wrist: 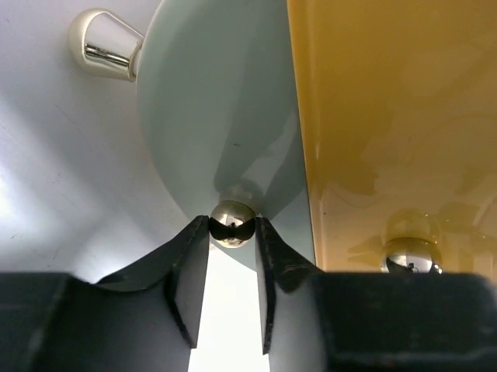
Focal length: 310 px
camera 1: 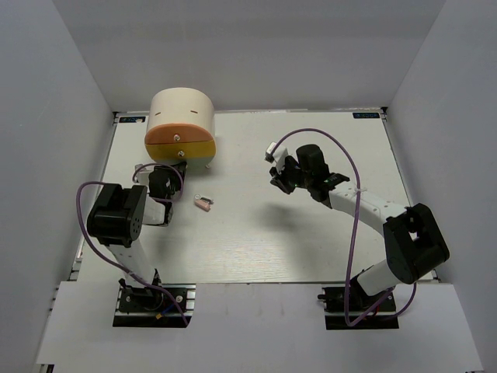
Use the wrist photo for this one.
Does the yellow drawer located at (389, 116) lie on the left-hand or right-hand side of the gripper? right
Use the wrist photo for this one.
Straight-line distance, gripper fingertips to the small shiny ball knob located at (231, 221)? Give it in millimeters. 10 mm
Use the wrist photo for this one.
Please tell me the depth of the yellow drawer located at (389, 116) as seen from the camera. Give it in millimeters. 78 mm
